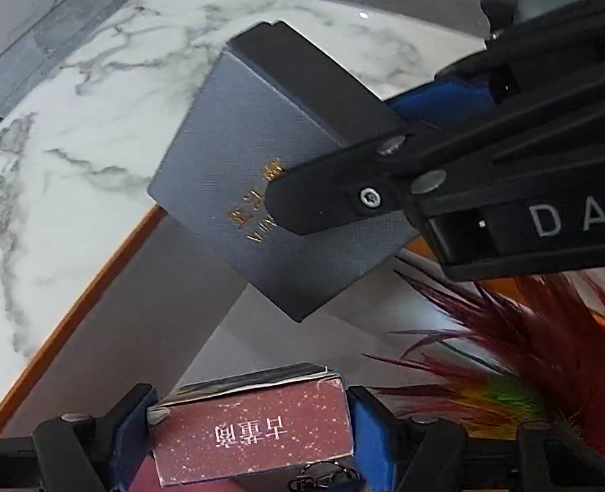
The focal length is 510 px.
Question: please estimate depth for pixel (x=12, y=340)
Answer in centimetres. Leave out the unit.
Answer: 29.0

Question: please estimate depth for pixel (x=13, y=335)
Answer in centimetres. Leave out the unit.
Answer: 29.1

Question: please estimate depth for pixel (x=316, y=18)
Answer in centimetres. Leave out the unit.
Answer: 43.9

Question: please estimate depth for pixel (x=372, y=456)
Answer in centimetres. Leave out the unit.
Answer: 11.6

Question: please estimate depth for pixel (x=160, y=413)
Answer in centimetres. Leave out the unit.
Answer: 13.2

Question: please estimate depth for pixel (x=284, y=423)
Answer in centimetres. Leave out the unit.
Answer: 13.0

